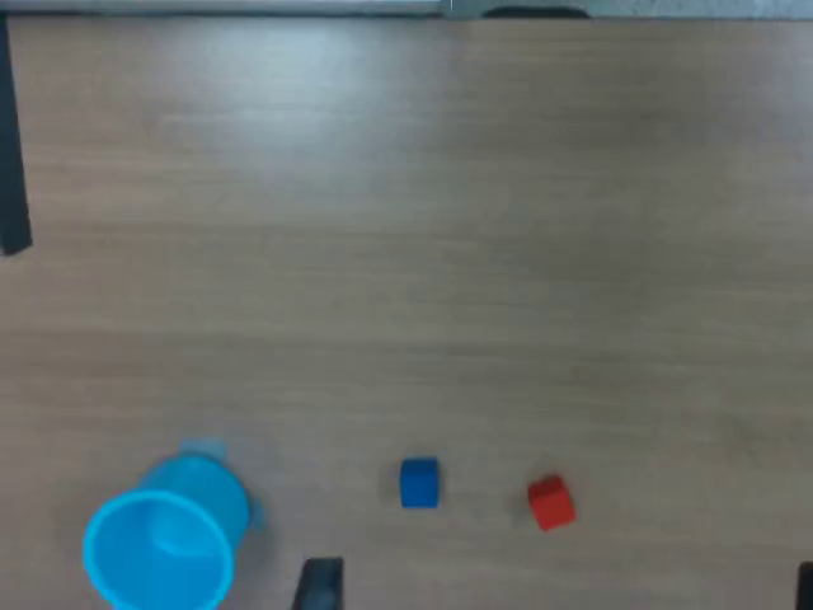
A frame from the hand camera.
Query: Relative to the camera, what is the 3D location of the light blue cup? Give three values in cm along the axes x forward, y left, z up.
Result: (58.4, 18.1, -17.6)
